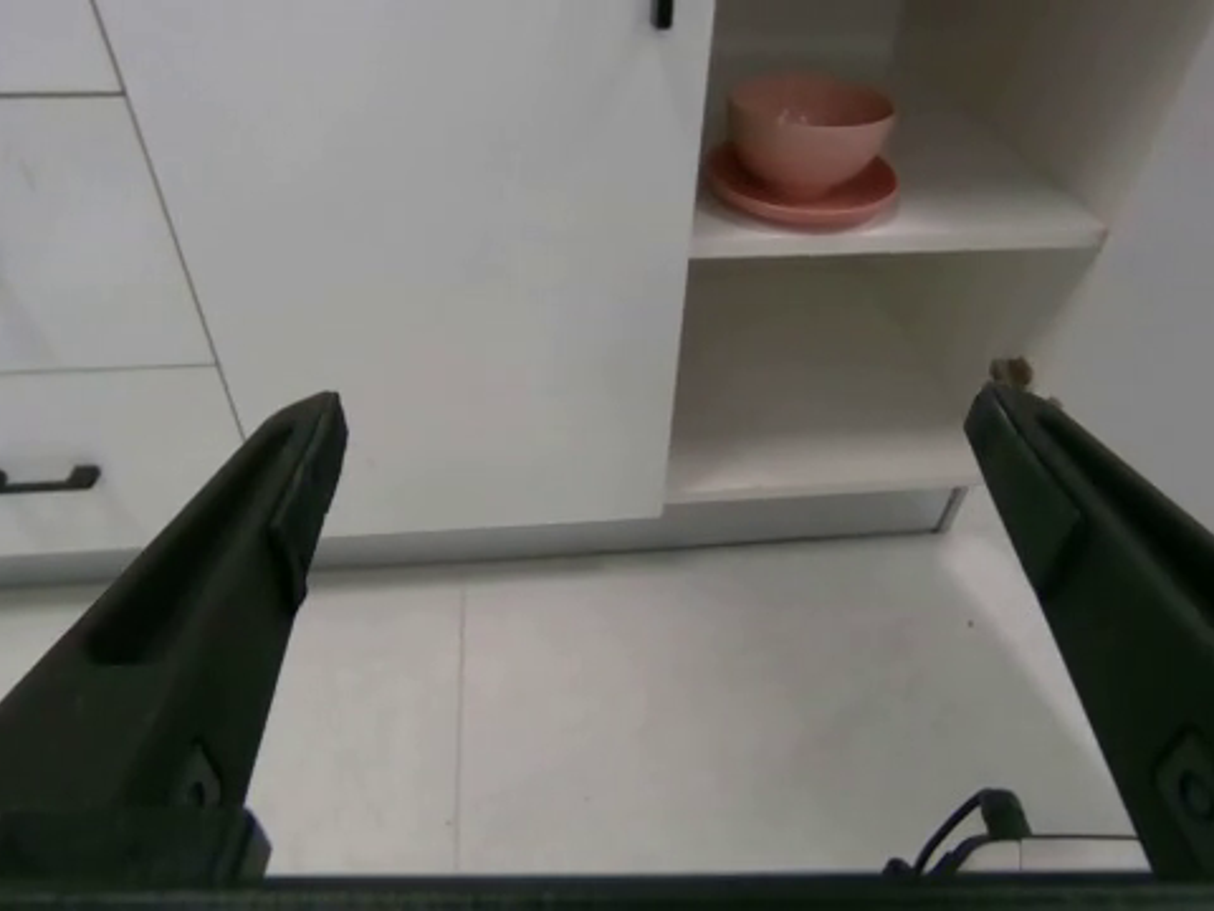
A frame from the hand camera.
The width across the pale pink round plastic bowl seen at <818, 130> works out to 12.6 cm.
The pale pink round plastic bowl seen at <818, 130> and the smaller reddish dish seen at <863, 198> sit about 7.5 cm from each other.
